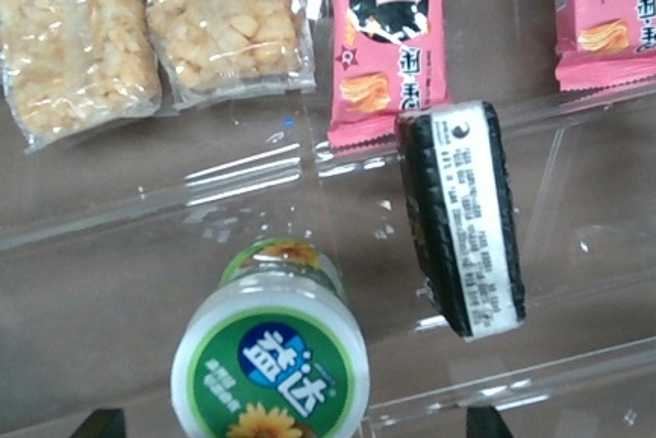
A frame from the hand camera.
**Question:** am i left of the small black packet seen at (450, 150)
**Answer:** Yes.

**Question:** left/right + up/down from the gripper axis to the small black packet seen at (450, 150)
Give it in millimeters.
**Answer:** 44 to the right / 69 up

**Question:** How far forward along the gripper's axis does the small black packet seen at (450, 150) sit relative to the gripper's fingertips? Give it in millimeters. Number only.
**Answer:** 34

